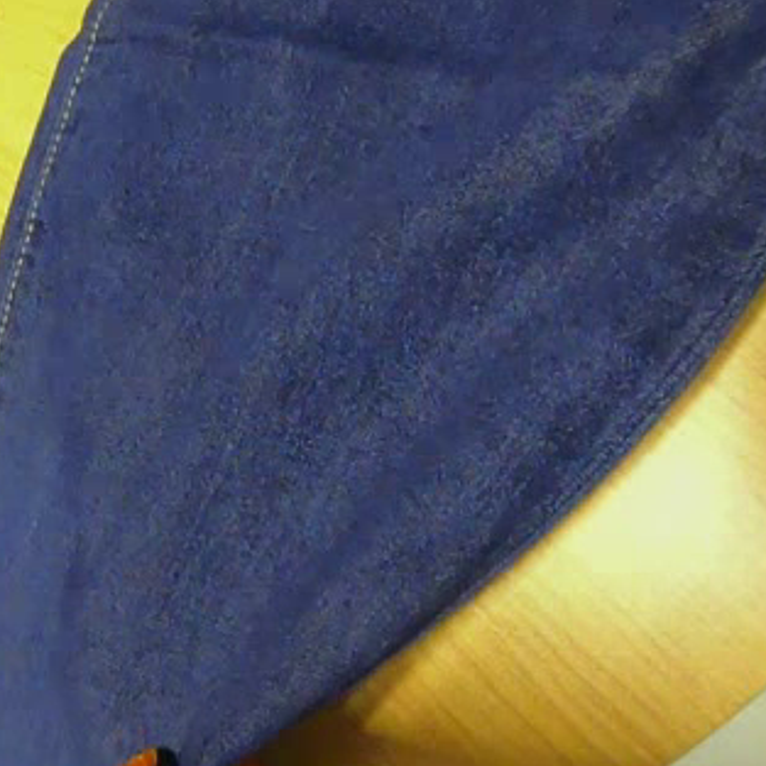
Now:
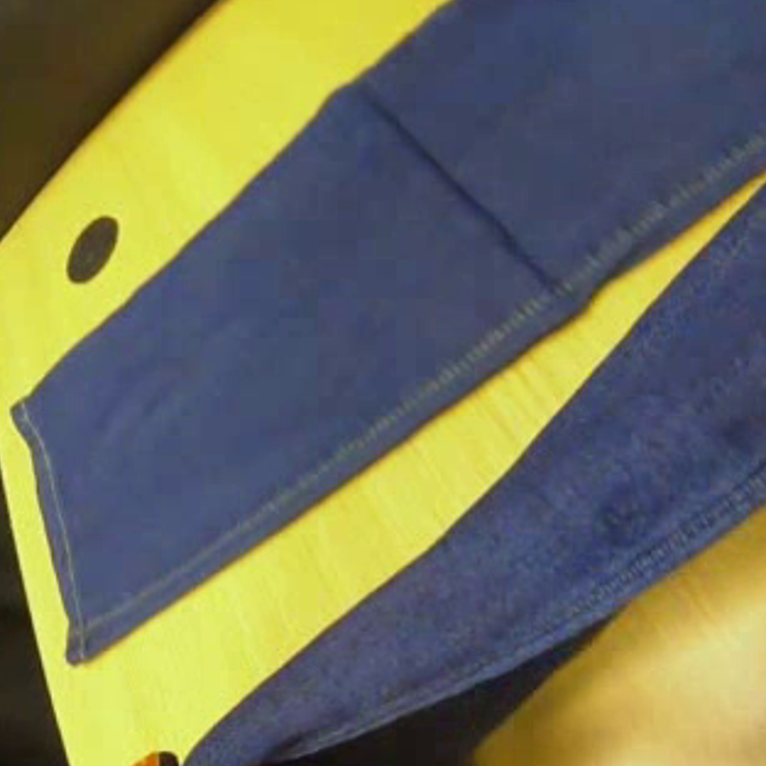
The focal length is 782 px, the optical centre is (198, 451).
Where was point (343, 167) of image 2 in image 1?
out of view
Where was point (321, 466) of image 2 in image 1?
out of view
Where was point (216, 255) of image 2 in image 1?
out of view
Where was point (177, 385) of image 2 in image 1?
out of view
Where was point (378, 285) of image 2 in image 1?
out of view
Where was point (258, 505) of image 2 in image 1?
out of view
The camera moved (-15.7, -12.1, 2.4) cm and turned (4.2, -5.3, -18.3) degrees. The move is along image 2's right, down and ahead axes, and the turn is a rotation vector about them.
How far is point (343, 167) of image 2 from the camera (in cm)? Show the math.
Same point in image 1: out of view, so can't triangulate
Depth by eye ~ 38.9 cm
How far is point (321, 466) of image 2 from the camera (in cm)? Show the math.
Same point in image 1: out of view, so can't triangulate
Depth by eye ~ 34.3 cm
